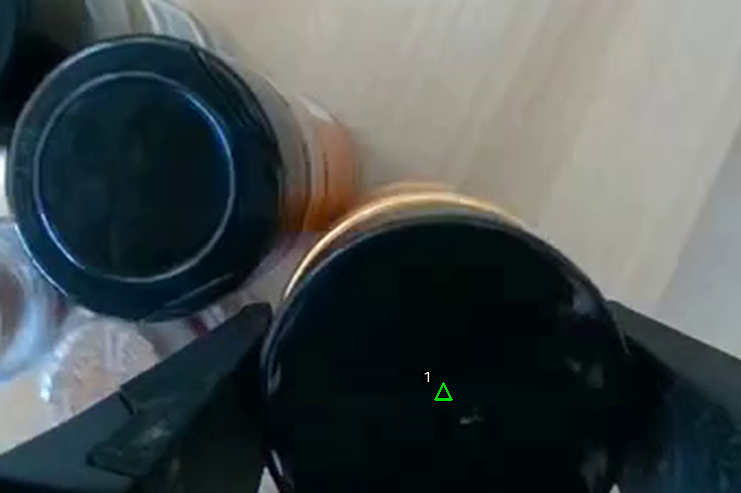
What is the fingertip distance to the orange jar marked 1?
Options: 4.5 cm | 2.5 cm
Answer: 2.5 cm
